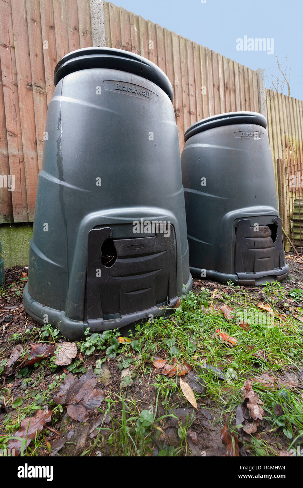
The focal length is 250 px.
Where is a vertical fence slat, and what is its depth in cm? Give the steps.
Pixel: (178, 87)
Opposite edges: (173, 32), (181, 150)
Apparent size = √((181 - 173)² + (150 - 32)²) = 118 px
Real size ≈ 98.5 cm
Distance from the camera = focal length × real size / apparent size = 250 × 98.5 / 118 = 208.7 cm
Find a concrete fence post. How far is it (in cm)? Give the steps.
Pixel: (261, 92)
Opposite edges: (260, 67), (266, 119)
Apparent size = √((266 - 260)² + (119 - 67)²) = 52 px
Real size ≈ 56.5 cm
Distance from the camera = focal length × real size / apparent size = 250 × 56.5 / 52 = 271.6 cm
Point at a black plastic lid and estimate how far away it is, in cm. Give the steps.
Pixel: (112, 63)
Opposite edges: (62, 58), (165, 74)
Apparent size = √((165 - 62)² + (74 - 58)²) = 104 px
Real size ≈ 37.2 cm
Distance from the camera = focal length × real size / apparent size = 250 × 37.2 / 104 = 89.4 cm
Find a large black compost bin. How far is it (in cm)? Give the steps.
Pixel: (107, 198)
Opposite edges: (100, 329), (115, 50)
Apparent size = √((115 - 100)² + (329 - 50)²) = 279 px
Real size ≈ 97.5 cm
Distance from the camera = focal length × real size / apparent size = 250 × 97.5 / 279 = 87.4 cm
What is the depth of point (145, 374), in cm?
75.1
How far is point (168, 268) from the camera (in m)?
0.947
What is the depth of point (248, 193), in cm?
132.8
